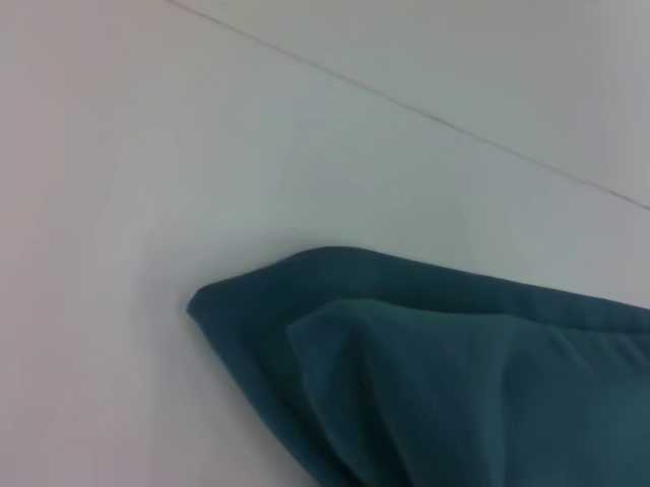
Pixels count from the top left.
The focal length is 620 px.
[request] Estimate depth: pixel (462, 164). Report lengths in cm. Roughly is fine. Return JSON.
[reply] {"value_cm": 35}
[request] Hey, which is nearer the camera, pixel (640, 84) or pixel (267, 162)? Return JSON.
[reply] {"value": "pixel (267, 162)"}
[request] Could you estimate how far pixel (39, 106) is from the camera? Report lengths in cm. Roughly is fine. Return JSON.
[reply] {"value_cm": 24}
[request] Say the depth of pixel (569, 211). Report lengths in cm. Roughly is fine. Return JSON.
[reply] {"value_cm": 38}
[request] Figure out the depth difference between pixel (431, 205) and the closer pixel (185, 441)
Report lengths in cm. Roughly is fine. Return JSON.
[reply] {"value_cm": 12}
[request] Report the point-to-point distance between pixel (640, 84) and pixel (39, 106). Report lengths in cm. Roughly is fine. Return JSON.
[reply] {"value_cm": 49}
